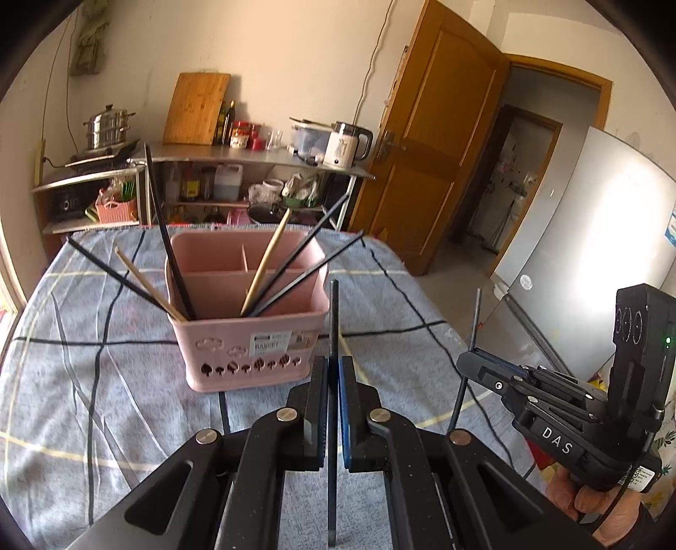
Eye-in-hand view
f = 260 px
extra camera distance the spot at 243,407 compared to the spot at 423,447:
177mm
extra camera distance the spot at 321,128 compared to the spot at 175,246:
949mm
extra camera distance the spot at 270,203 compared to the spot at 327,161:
219mm
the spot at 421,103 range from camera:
1079mm
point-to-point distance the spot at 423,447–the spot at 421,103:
1565mm
